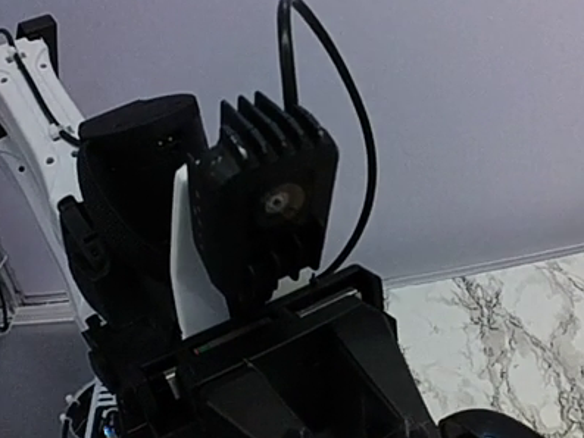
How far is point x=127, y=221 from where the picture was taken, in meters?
Depth: 0.214 meters.
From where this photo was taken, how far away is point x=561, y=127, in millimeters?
Roughly 633 millimeters from the viewpoint.
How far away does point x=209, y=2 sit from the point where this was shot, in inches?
Around 20.0 inches.
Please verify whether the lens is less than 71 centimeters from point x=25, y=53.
Yes
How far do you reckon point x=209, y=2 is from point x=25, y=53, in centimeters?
About 22.3 centimeters.
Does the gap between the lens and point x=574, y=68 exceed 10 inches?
Yes
